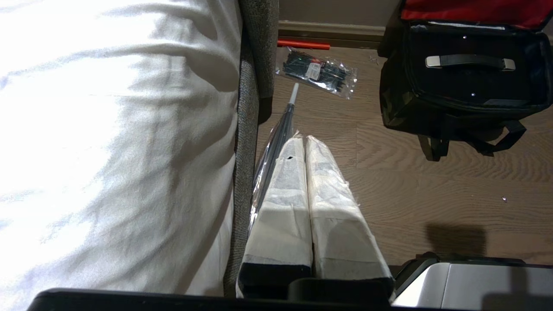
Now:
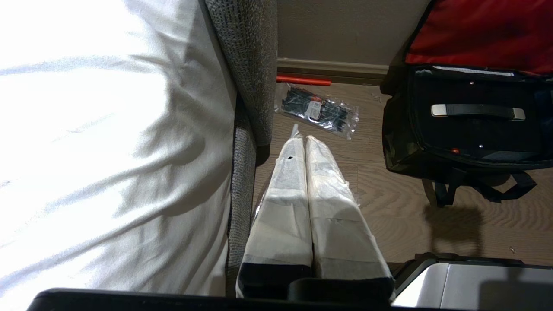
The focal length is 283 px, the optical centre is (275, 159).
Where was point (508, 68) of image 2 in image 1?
[499, 22]
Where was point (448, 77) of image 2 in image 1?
[441, 32]
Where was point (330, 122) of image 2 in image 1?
[329, 83]
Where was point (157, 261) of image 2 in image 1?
[182, 85]
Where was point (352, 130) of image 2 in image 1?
[351, 90]
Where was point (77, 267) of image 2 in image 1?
[119, 61]
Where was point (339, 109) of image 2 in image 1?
[338, 71]
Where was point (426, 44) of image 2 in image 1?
out of view
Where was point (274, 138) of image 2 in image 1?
[275, 97]
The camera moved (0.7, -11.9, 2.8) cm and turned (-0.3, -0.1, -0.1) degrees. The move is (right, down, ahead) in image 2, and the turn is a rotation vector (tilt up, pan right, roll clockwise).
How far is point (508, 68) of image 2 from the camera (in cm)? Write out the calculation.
Match in image 1: (499, 22)
Lens distortion: small
Without the rotation = (499, 22) rotated by (0.3, 0.1, 0.1) degrees = (501, 20)
Shift in y = 20 - 68 = -48 px
Pixels from centre = 20 - 159 = -139 px
Depth = (focal length × move down - pixels from centre × move ahead) / shift = (283 × (-11.9) - (-139) × 2.8) / (-48) = (-3367.7 - (-389.2)) / (-48) = -2978.5 / (-48) = 62.1 cm
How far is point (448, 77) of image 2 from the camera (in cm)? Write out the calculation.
Match in image 1: (441, 32)
Lens distortion: small
Without the rotation = (441, 32) rotated by (0.3, 0.1, 0.1) degrees = (442, 30)
Shift in y = 30 - 77 = -47 px
Pixels from centre = 30 - 159 = -129 px
Depth = (focal length × move down - pixels from centre × move ahead) / shift = (283 × (-11.9) - (-129) × 2.8) / (-47) = (-3367.7 - (-361.2)) / (-47) = -3006.5 / (-47) = 64.0 cm
